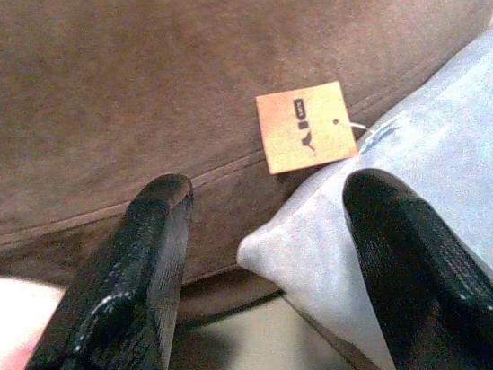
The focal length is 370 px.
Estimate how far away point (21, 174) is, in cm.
18.2
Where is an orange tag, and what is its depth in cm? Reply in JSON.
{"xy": [303, 122], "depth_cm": 18.8}
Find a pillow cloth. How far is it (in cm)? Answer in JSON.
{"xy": [451, 140], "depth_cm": 17.2}
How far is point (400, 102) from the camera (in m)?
0.198
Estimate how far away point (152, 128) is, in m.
0.185
